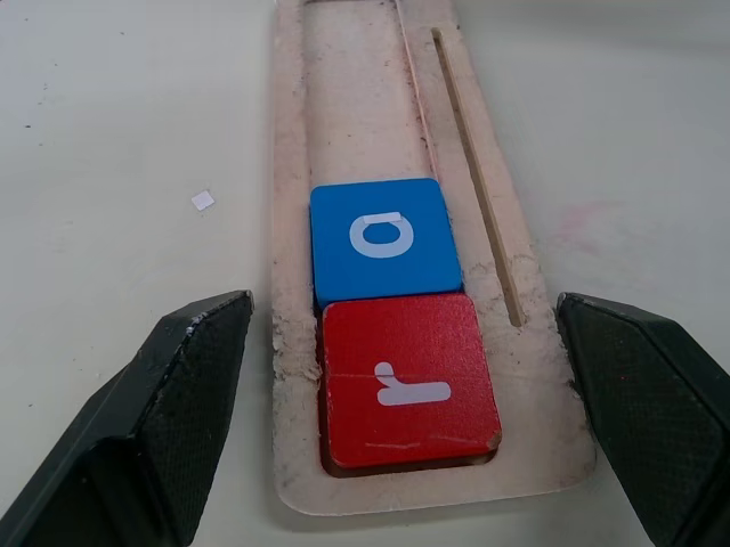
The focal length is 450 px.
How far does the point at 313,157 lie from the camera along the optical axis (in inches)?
4.77

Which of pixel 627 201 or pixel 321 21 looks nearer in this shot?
pixel 627 201

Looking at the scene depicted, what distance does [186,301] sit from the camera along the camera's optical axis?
108 mm

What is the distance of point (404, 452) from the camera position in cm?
8.0

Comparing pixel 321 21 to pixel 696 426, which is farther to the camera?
pixel 321 21

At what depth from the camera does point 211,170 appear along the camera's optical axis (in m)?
0.123

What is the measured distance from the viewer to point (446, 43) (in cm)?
14.1

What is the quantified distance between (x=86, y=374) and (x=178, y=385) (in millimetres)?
48

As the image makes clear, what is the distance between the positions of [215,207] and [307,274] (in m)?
0.036

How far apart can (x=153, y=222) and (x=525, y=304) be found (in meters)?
0.094

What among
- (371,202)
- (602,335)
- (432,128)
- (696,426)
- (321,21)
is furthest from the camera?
(321,21)

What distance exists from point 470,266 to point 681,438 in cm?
5.3

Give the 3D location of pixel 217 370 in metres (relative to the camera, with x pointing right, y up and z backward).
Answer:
(-0.026, -0.017, -0.081)

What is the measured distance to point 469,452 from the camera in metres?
0.080

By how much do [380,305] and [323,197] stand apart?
0.100ft

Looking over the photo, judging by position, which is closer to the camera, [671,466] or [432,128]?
[671,466]

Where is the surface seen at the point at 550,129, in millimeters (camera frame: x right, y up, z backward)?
(55, 44, -131)

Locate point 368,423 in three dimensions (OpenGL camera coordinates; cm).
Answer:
(0.1, -2.7, -8.2)

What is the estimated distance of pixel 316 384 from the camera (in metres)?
0.090

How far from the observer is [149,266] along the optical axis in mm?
111

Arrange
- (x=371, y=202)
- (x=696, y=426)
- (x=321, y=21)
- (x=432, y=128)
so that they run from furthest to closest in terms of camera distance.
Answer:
(x=321, y=21) > (x=432, y=128) > (x=371, y=202) > (x=696, y=426)

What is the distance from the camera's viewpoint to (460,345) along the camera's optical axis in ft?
0.293

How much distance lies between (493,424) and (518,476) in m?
0.011
